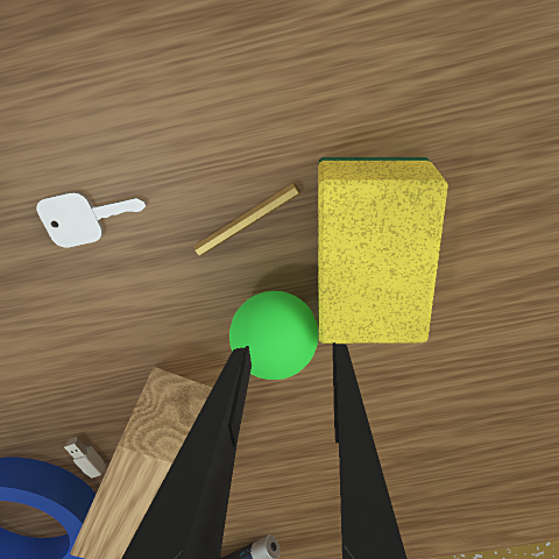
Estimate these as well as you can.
Q: What direction, left or right, puts the gripper in line with the plug?
A: Left
Q: How much approach distance remains between the fingertips and the sponge at pixel (377,248)? I need it in cm. No need to be exact.
A: About 12 centimeters
Q: Quick one: fingertip distance to the block at pixel (140,464)? I need it in cm. No need to be exact.
A: About 19 centimeters
Q: Do we move right or left to line up with the ball?
A: Left
Q: Tool tip moves 40 centimeters along its heading. Still short of the driver bit afterwards? Return a boolean.
A: False
Q: which way to nudge the arm for the roll of tape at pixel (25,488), left or right
A: Left
